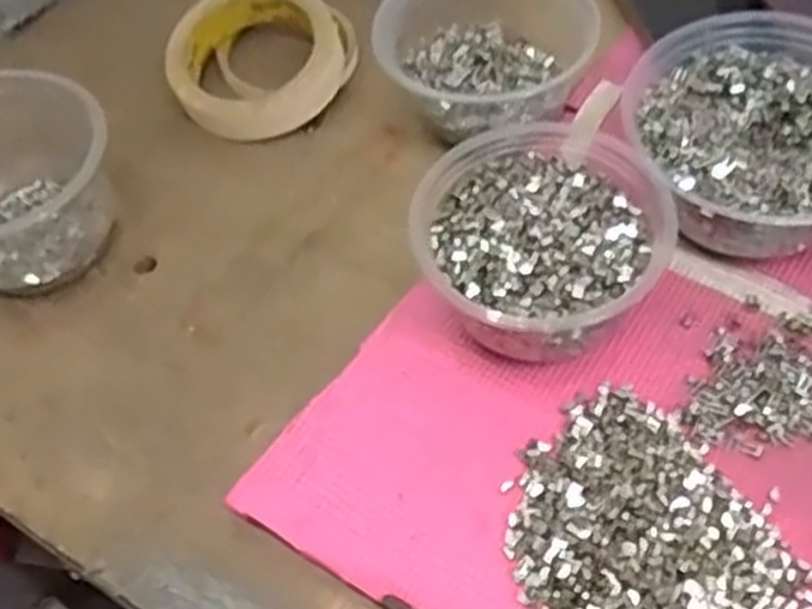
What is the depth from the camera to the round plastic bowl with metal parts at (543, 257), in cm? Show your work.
Edge pixels: (409, 241), (676, 241)
Physical size across the line of sight ~ 12.6 cm
Apparent size = 676 - 409 = 267 px
Focal length ~ 910 px
Depth = focal length * physical size / apparent size = 910 * 12.6 / 267 = 42.9 cm
